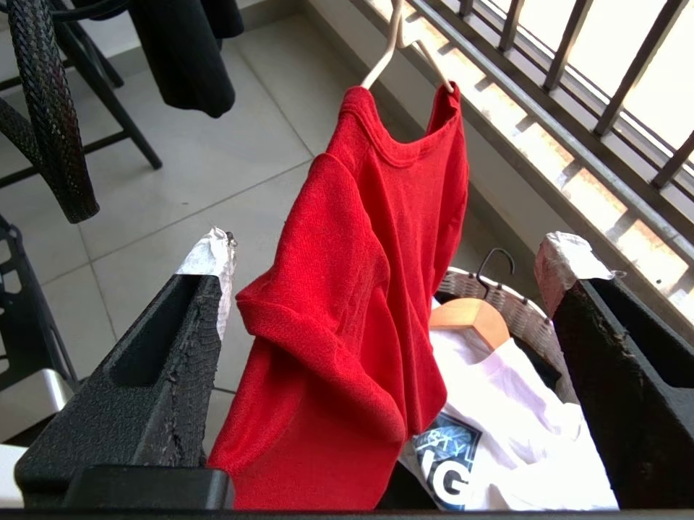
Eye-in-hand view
(1) Please compare the spot at pixel (585, 450) and the spot at pixel (672, 266) and say which is nearer to the camera.
Solution: The spot at pixel (585, 450).
(2) What's the spatial distance between the spot at pixel (303, 65) and the spot at pixel (672, 266)?
Solution: Approx. 114.6 cm.
(3) Using depth, how far is the spot at pixel (622, 165) from the spot at pixel (127, 230)?
Solution: Approx. 109.4 cm.
